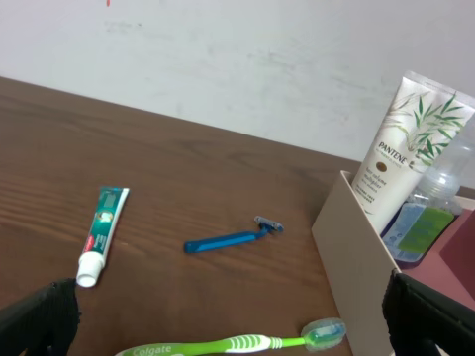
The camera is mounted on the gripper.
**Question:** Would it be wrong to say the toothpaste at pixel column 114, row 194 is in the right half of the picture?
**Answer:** Yes

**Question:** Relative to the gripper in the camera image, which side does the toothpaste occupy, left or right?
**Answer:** Left

